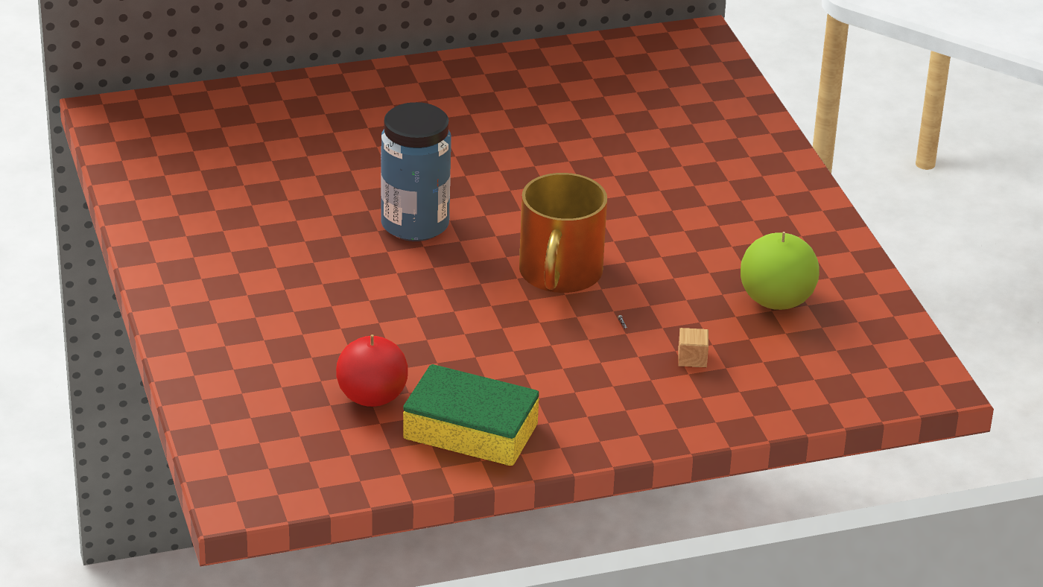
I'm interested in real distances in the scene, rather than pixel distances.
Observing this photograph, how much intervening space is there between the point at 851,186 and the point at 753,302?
1.361 metres

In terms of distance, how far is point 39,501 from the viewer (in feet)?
11.056

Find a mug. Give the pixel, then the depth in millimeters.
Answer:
[562,232], 2607 millimeters

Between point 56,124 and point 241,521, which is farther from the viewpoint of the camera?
point 56,124

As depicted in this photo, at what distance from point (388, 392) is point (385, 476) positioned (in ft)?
0.282

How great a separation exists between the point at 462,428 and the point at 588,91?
0.610 m

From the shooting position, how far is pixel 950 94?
418.2cm

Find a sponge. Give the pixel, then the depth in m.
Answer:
[471,414], 2.435 m

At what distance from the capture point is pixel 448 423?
2.435 m

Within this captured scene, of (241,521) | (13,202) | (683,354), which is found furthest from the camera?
(13,202)

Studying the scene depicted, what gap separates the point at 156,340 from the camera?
8.420 feet

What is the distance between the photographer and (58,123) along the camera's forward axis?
2.927 m

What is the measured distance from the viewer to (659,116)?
2901mm

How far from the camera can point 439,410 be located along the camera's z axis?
2439 millimetres

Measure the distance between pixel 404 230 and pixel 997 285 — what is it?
133.0 centimetres

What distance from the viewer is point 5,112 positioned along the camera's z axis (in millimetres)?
4057

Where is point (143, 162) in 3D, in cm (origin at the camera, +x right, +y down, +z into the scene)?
(-37.4, -13.0, 280.2)

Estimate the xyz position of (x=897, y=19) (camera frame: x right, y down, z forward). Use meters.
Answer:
(0.457, -0.333, 3.446)

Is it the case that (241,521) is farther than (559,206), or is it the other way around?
(559,206)
